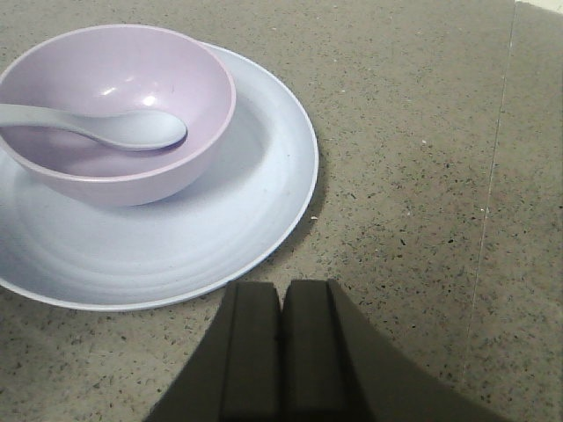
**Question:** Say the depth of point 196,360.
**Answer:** 77 millimeters

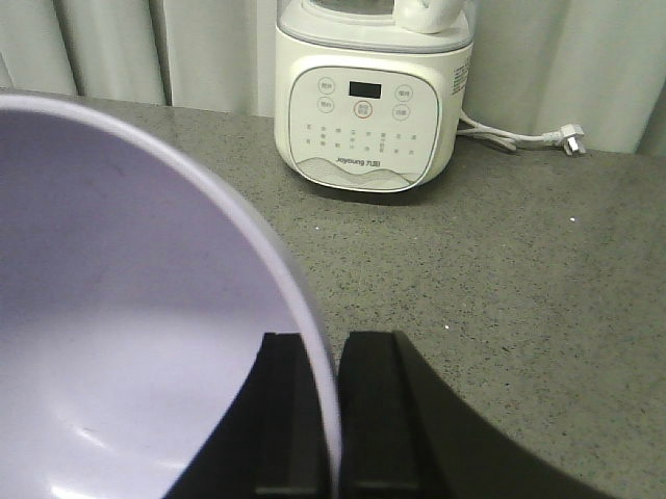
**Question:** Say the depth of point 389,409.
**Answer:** 87 millimeters

